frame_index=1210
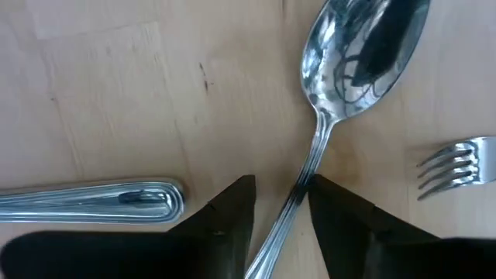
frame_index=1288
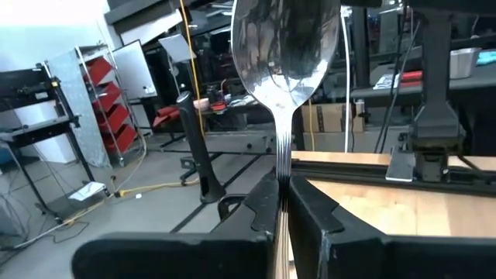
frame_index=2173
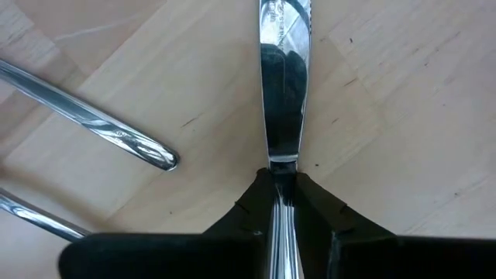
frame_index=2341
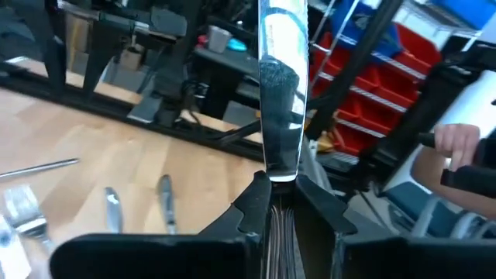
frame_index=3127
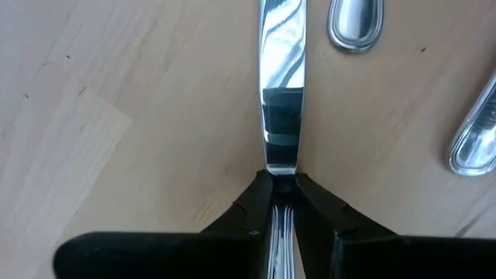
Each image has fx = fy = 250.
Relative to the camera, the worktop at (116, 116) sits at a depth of 11 cm.
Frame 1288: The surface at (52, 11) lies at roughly 356 cm from the camera.
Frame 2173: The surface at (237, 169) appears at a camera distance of 10 cm.
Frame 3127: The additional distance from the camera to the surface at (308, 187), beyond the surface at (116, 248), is 5 cm.
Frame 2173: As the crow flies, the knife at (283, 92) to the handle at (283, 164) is 3 cm.
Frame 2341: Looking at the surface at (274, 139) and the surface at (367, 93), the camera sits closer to the surface at (274, 139).
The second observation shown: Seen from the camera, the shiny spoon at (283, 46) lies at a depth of 11 cm.
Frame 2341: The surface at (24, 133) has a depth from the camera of 44 cm.
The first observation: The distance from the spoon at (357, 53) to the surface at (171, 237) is 9 cm.
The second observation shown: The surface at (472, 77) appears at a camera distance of 72 cm.
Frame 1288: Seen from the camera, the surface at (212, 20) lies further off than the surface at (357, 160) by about 345 cm.
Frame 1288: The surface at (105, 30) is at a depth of 413 cm.
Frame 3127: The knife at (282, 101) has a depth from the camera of 10 cm.
